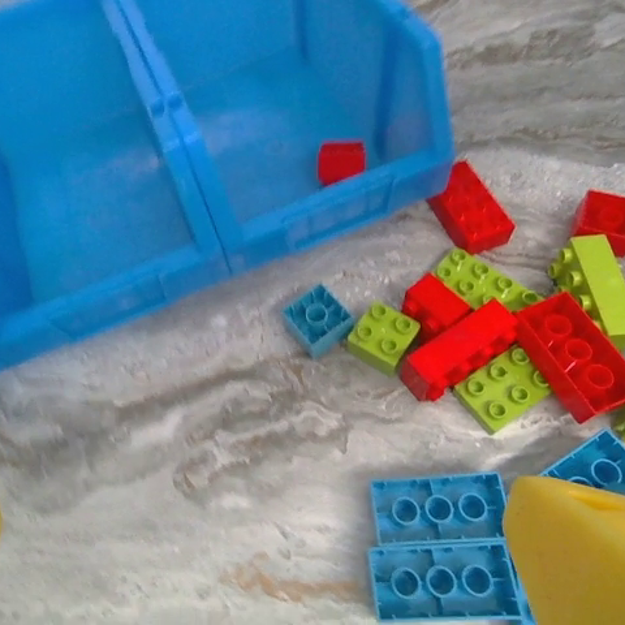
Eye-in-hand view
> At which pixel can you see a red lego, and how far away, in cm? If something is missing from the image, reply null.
(341, 162), 36 cm
